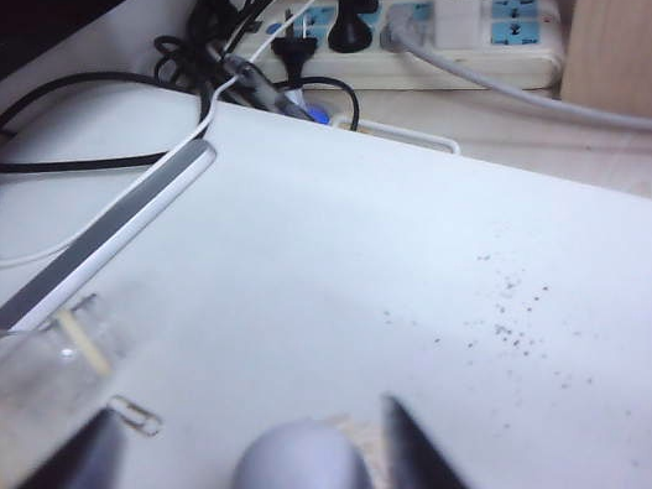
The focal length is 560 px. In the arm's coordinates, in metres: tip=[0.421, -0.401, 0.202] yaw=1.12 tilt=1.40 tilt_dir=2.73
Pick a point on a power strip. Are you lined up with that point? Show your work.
Power strip: at (521, 46)
Spot straight below the gripper: (261, 440)
Offset right in the image ~ 0.144 m
Offset up in the image ~ 0.346 m
Image right, in the arm's axes = (cos(yaw), sin(yaw)) = (cos(1.12), sin(1.12)) = (0.436, 0.900)
Image up, in the arm's axes = (-sin(yaw), cos(yaw)) = (-0.900, 0.436)
Move = offset right * image right + offset up * image up = 0.144 * (0.436, 0.900) + 0.346 * (-0.900, 0.436) = (-0.249, 0.280) m
Target = tip + move = (0.421, -0.401) + (-0.249, 0.280) = (0.172, -0.121) m
Distance to move = sqrt((-0.249)**2 + 0.280**2) = 0.375 m
Lined up (within 0.02 m)? 0.375 >= 0.02, so no
